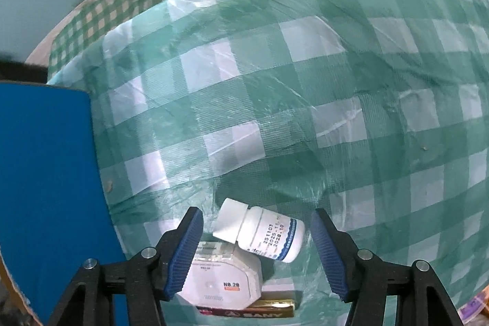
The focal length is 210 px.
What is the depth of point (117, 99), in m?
0.135
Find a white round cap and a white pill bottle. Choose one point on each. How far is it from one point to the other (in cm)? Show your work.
White round cap: at (230, 217), depth ≈ 11.4 cm
White pill bottle: at (264, 233), depth ≈ 10.8 cm
Difference across the image ≈ 2.0 cm
Depth difference = 11.4 - 10.8 = 0.6 cm
Straight-line distance = √(difference across the image² + depth difference²) = √(2.0² + 0.6²) = 2.1 cm
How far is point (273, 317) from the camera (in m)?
0.133
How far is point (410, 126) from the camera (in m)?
0.115
